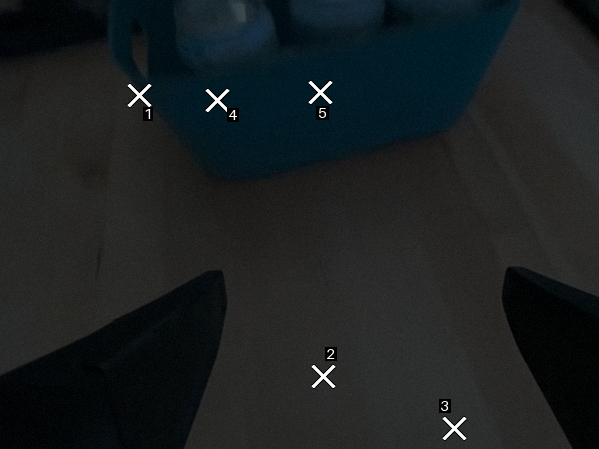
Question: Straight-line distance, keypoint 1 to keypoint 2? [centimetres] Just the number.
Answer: 33.9

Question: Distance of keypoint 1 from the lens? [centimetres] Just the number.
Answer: 42.7

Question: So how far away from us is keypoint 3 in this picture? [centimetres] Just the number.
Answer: 22.8

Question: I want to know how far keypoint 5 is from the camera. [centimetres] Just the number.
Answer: 26.1

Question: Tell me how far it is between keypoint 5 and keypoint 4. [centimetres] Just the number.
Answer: 6.5

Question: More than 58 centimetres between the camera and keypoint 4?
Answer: No

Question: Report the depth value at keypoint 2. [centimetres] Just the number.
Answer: 25.5

